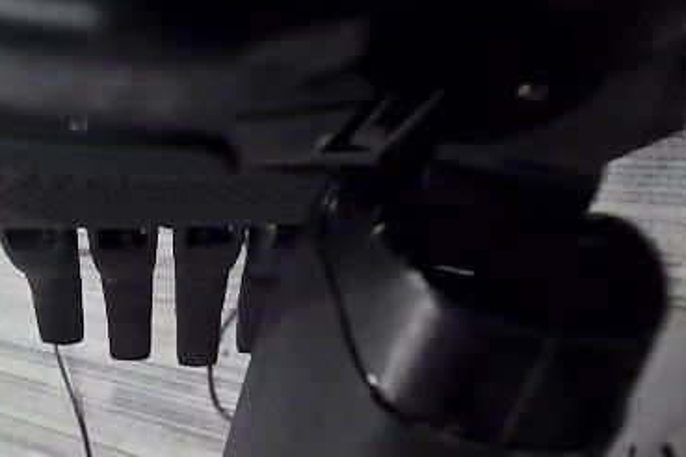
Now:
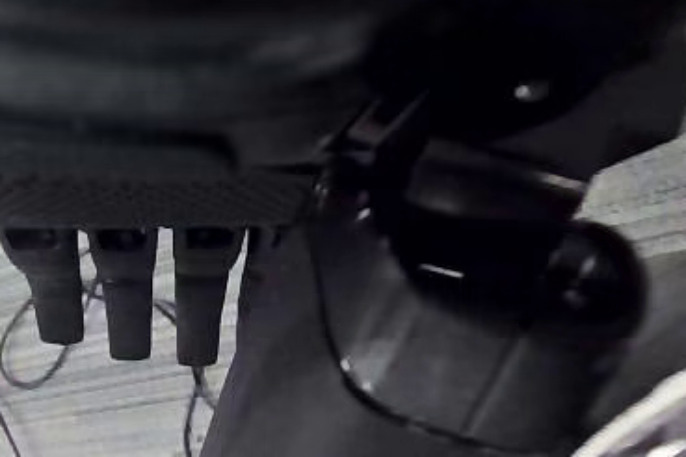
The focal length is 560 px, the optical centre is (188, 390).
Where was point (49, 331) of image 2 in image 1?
on the gripper
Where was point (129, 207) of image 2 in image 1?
on the gripper
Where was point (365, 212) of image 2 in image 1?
on the gripper
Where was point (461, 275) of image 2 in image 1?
on the gripper
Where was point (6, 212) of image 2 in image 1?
on the gripper
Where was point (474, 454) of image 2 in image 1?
on the gripper
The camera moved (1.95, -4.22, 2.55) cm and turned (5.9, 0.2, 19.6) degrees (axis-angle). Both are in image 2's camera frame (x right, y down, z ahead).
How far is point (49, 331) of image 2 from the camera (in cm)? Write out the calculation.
In image 1: it moves with the camera, so can't triangulate
Depth ~ 15.1 cm
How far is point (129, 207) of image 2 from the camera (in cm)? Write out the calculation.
In image 1: it moves with the camera, so can't triangulate
Depth ~ 7.7 cm
